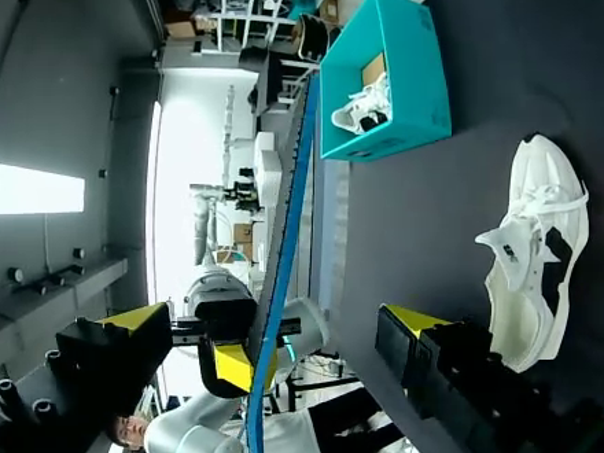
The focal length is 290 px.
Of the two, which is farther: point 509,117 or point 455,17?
point 455,17

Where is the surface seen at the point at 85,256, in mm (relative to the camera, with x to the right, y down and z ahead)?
(-3263, 526, 3487)

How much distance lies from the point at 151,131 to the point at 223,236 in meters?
2.25

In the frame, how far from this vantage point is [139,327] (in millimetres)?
81

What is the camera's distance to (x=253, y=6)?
3.02 m

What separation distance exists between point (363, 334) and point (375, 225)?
1.058 ft

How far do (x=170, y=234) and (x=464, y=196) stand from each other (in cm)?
496.9

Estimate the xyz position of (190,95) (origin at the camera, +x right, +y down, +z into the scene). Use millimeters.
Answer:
(-1957, -2310, 4447)

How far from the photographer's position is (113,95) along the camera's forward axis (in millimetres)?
3859

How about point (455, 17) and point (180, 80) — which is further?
point (180, 80)

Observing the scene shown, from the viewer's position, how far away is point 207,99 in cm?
449.9

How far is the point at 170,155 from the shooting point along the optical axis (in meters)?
4.54

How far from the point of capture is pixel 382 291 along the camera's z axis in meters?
0.72

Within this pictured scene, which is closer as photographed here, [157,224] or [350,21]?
[350,21]

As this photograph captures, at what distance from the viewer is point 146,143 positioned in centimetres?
431.8

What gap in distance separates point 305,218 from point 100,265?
150.82 inches

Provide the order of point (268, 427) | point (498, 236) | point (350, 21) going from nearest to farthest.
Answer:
point (498, 236)
point (350, 21)
point (268, 427)

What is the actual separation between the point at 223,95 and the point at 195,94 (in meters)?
0.51

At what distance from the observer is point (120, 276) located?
412.5 centimetres

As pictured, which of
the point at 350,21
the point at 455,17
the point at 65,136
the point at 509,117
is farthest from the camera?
the point at 65,136

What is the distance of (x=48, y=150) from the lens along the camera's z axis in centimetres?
232.5

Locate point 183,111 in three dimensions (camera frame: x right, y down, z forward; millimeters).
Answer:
(-2068, -2001, 4468)

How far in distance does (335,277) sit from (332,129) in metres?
0.53
